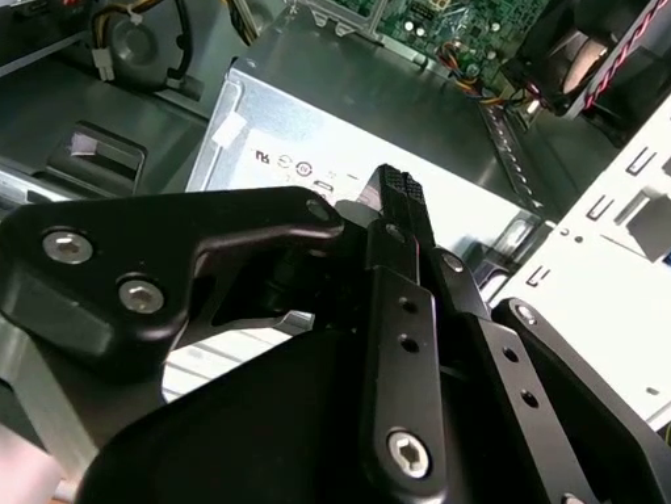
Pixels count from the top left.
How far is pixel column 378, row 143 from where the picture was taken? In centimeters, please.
roughly 20.1 centimeters

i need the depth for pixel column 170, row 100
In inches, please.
roughly 13.8 inches

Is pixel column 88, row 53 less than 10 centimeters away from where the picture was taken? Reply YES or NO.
NO

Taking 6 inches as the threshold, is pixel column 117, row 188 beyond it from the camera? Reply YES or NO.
YES

